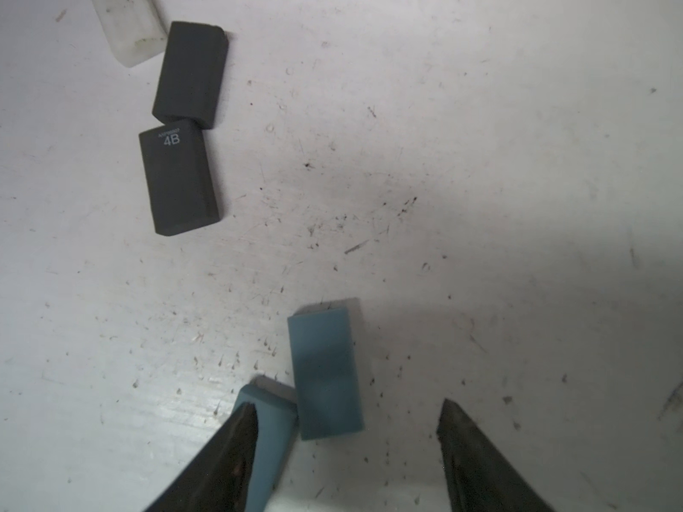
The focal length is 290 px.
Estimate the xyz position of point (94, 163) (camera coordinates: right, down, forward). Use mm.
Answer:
(-120, -42, 140)

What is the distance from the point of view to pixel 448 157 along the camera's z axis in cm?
13.3

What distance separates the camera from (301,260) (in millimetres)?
130

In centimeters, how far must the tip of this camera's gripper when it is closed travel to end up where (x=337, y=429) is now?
2.2

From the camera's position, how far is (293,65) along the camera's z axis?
0.465 feet

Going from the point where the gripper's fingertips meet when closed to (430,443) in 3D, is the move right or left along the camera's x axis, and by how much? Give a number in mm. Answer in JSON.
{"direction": "right", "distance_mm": 35}

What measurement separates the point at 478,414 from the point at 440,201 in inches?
3.40

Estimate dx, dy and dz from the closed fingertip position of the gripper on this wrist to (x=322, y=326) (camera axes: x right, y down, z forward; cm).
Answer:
(-1.0, -2.3, 2.1)

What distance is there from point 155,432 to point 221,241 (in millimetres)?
80

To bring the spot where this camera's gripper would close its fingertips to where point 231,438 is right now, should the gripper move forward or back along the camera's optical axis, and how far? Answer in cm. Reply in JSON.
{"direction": "back", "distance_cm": 1.9}

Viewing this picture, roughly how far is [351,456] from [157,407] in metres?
0.085

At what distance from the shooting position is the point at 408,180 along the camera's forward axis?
13.2 centimetres

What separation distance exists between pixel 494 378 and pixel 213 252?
0.437ft

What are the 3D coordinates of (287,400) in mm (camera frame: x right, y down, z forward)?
(-23, 57, 123)

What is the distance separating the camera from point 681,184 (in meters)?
0.127

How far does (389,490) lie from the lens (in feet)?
0.386

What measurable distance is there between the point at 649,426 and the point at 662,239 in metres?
0.074

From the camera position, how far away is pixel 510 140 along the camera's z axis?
0.435ft

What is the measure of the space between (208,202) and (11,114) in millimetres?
117

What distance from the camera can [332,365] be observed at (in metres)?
0.116

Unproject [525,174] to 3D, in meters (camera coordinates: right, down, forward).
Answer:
(0.084, -0.035, 0.130)

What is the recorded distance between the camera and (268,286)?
0.130 meters
